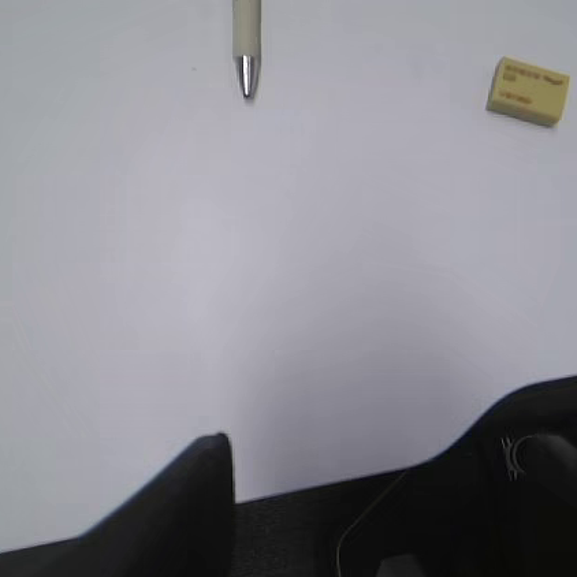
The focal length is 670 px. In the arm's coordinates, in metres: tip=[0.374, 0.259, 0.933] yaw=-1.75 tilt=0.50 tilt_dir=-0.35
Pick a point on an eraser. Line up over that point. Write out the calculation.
Eraser: at (528, 92)
Spot straight below the gripper: (332, 427)
Error right in the image ~ 0.084 m
Error up in the image ~ 0.146 m
Image right, in the arm's axes = (cos(yaw), sin(yaw)) = (cos(-1.75), sin(-1.75)) = (-0.178, -0.984)
Image up, in the arm's axes = (-sin(yaw), cos(yaw)) = (0.984, -0.178)
Move = error right * image right + error up * image up = 0.084 * (-0.178, -0.984) + 0.146 * (0.984, -0.178) = (0.129, -0.109) m
Goal = tip + move = (0.374, 0.259) + (0.129, -0.109) = (0.503, 0.150) m
Distance to move = sqrt(0.129**2 + (-0.109)**2) = 0.169 m
Lined up to begin with (within 0.02 m)? 0.169 >= 0.02, so no
